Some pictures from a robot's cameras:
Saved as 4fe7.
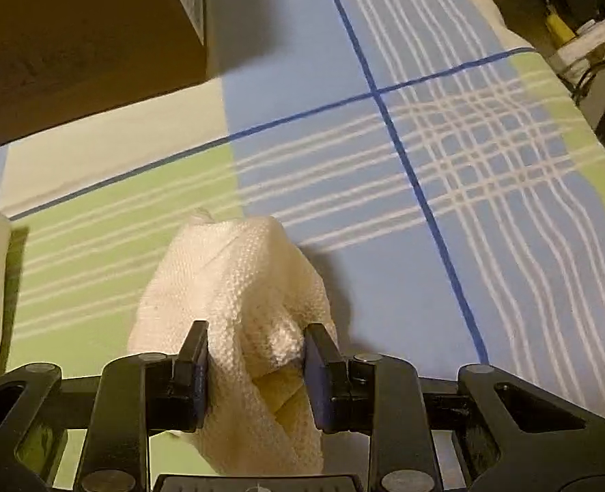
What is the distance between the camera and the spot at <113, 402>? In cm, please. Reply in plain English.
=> The range from the camera to the spot at <113, 402> is 7.7 centimeters.
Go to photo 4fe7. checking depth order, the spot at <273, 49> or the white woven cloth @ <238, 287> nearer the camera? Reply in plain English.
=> For the spot at <273, 49> versus the white woven cloth @ <238, 287>, closer to the camera is the white woven cloth @ <238, 287>.
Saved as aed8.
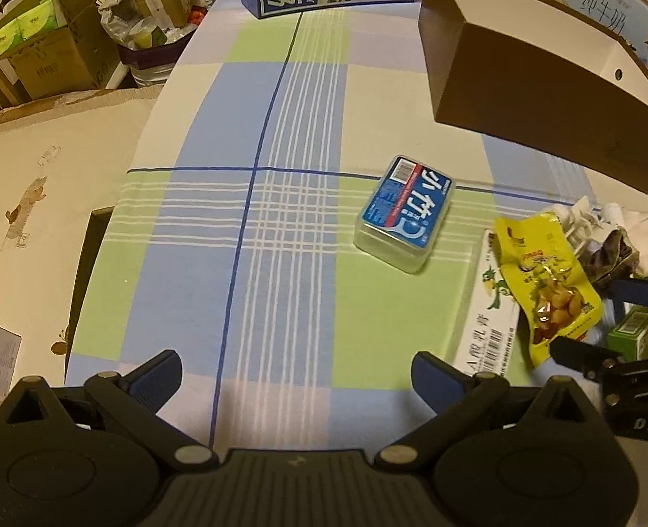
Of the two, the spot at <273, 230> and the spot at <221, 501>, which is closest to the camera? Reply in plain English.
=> Of the spot at <273, 230> and the spot at <221, 501>, the lower depth value goes to the spot at <221, 501>.
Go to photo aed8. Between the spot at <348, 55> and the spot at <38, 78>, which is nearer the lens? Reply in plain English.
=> Depth-wise, of the spot at <38, 78> and the spot at <348, 55>, the nearer is the spot at <348, 55>.
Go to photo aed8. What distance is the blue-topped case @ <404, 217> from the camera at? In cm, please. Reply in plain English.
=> The camera is separated from the blue-topped case @ <404, 217> by 23.9 centimeters.
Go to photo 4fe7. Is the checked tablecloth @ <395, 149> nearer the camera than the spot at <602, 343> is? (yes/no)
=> No
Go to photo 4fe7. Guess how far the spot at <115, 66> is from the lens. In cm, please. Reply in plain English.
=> The spot at <115, 66> lies at roughly 24.6 centimeters from the camera.
